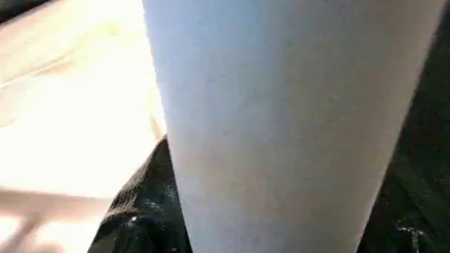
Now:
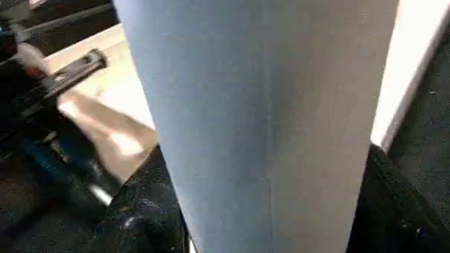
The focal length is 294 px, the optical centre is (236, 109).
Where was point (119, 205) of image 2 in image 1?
on the gripper
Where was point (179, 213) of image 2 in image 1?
on the gripper
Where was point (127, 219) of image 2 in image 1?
on the gripper
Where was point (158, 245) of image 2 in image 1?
on the gripper
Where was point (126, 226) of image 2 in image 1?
on the gripper
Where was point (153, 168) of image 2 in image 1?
on the gripper
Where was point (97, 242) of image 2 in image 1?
on the gripper
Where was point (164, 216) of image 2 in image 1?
on the gripper
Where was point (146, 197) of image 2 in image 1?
on the gripper
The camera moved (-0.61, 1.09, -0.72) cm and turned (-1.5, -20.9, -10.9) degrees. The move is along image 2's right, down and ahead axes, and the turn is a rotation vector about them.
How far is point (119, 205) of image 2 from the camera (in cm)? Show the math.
Same point in image 1: it moves with the camera, so can't triangulate
Depth ≈ 6.5 cm
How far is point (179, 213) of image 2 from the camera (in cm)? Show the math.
Same point in image 1: it moves with the camera, so can't triangulate
Depth ≈ 7.0 cm
